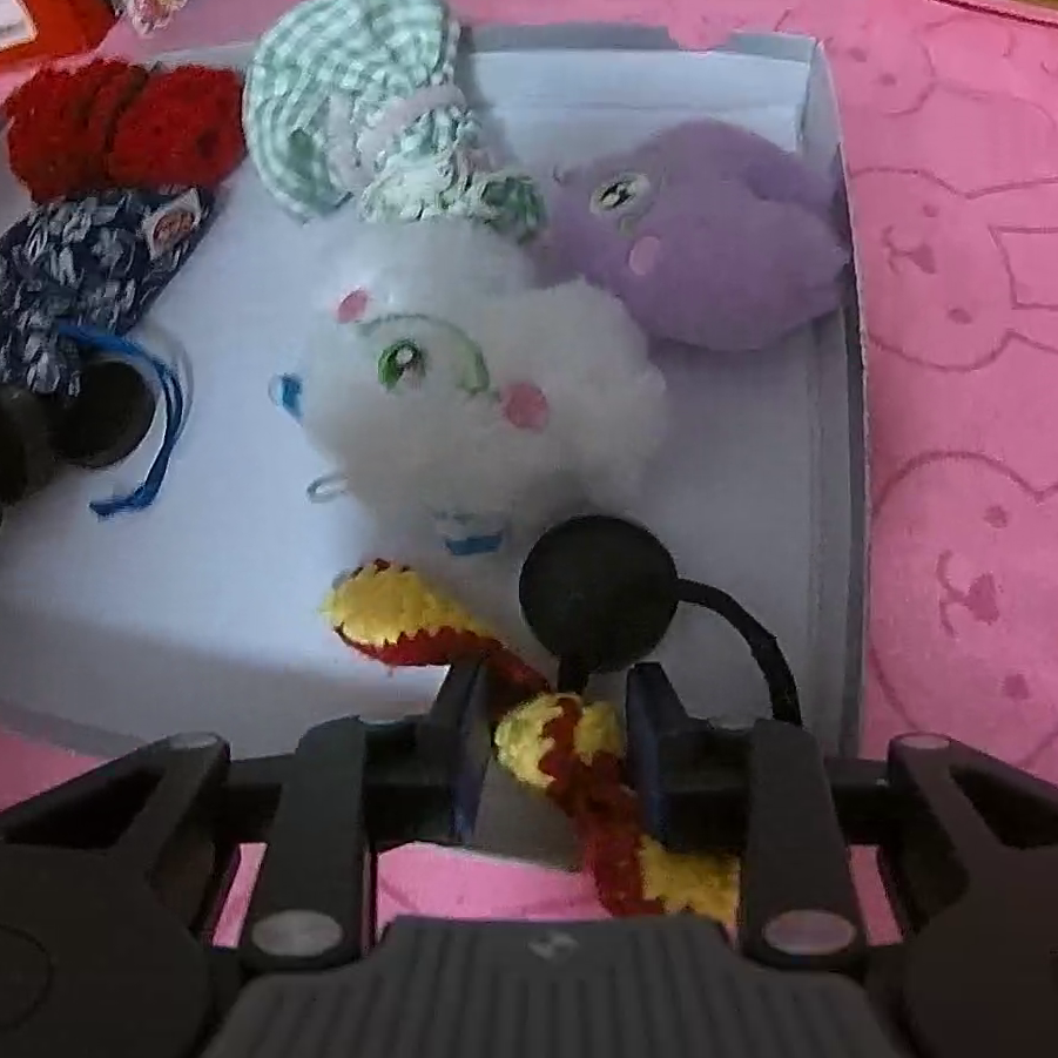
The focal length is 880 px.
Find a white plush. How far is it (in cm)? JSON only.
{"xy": [471, 399], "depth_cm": 17.2}
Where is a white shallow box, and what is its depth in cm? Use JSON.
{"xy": [86, 633], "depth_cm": 19.7}
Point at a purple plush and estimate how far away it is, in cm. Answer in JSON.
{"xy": [706, 230], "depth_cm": 19.2}
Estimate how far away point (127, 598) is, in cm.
20.1
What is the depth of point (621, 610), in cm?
17.2
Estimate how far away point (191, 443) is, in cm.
22.1
